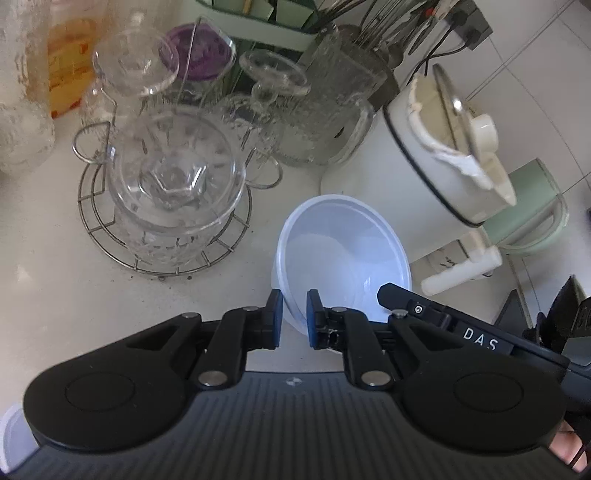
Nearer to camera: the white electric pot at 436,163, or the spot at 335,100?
the white electric pot at 436,163
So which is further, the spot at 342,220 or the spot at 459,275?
the spot at 459,275
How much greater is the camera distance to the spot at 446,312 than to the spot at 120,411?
9.8 centimeters
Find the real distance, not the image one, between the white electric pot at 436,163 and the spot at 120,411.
24.0 centimeters
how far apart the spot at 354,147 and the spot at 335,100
5.3 centimeters
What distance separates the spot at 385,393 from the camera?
5.4 centimeters
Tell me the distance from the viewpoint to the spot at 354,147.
26.8 centimeters
